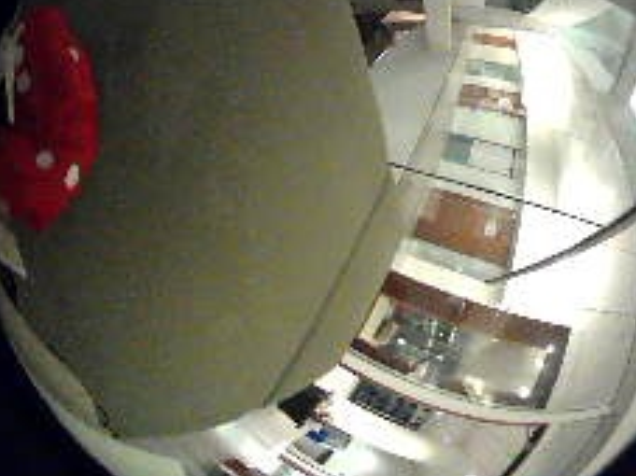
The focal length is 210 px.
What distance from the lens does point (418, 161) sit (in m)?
2.217

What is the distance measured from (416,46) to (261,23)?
15.787ft

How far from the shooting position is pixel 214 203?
0.188 m

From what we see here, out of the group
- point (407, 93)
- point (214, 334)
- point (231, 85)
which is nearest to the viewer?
point (231, 85)

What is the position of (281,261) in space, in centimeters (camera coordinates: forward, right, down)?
(30.7, -5.1, 3.4)

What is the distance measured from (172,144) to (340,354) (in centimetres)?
97.8

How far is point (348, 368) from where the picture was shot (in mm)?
1641

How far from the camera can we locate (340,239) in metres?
0.434

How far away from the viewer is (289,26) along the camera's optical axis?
0.140 metres

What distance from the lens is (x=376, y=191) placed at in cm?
50.3

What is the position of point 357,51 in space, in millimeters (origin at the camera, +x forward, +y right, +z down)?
(224, 49, -265)

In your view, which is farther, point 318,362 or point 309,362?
point 318,362

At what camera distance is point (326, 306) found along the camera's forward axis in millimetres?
520

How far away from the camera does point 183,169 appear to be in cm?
15.2

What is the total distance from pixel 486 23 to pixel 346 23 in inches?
249.86

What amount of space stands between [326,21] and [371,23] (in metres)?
6.084

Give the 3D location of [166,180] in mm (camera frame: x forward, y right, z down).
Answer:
(145, -120, -36)

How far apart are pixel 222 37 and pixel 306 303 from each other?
42.5cm

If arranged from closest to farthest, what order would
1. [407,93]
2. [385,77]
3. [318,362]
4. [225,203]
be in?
[225,203], [318,362], [407,93], [385,77]

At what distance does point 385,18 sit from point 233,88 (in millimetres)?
6443

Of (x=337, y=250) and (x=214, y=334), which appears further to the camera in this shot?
(x=337, y=250)

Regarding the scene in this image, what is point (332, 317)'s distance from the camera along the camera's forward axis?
590mm

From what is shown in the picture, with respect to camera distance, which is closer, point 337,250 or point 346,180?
point 346,180
